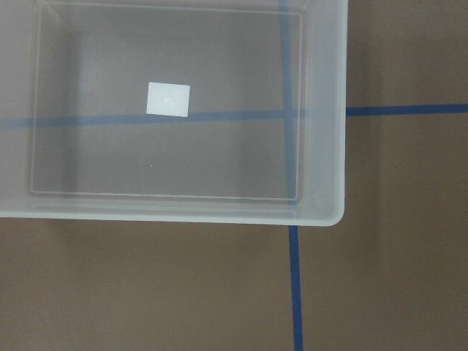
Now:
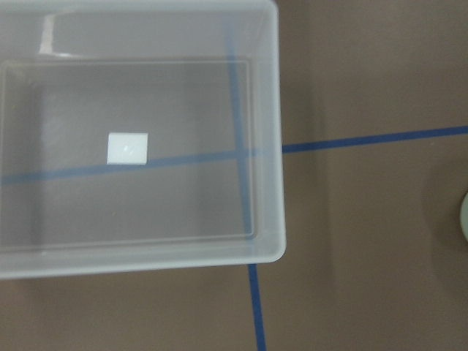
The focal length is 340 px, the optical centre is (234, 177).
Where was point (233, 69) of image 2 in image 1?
[286, 21]
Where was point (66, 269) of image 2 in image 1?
[107, 216]
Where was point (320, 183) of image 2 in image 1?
[370, 152]
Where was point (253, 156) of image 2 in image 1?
[300, 117]
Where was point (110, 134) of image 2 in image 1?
[150, 84]
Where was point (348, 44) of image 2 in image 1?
[412, 2]
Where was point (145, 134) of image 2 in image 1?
[187, 87]
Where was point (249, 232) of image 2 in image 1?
[293, 196]
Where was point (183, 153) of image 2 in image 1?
[227, 109]
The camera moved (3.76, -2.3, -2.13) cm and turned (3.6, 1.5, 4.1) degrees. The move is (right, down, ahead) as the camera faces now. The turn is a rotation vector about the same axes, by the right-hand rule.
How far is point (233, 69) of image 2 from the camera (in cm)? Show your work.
In image 1: (286, 21)
Lens distortion: small
Corrected for the turn = (286, 21) rotated by (-3.6, -1.5, -4.1) degrees = (265, 44)
Disparity in x = 265 − 233 = 32 px
Pixels from centre = 265 − 234 = 31 px
Depth = (focal length × move right − pixels from centre × move ahead) ÷ disparity = (340 × 3.76 − 31 × (-2.13)) ÷ 32 = (1278.4 − (-66.03)) ÷ 32 = 1344.43 ÷ 32 = 42.0 cm
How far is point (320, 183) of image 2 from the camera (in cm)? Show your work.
In image 1: (370, 152)
Lens distortion: small
Corrected for the turn = (370, 152) rotated by (-3.6, -1.5, -4.1) degrees = (358, 164)
Disparity in x = 358 − 320 = 38 px
Pixels from centre = 358 − 234 = 124 px
Depth = (focal length × move right − pixels from centre × move ahead) ÷ disparity = (340 × 3.76 − 124 × (-2.13)) ÷ 38 = (1278.4 − (-264.12)) ÷ 38 = 1542.52 ÷ 38 = 40.6 cm
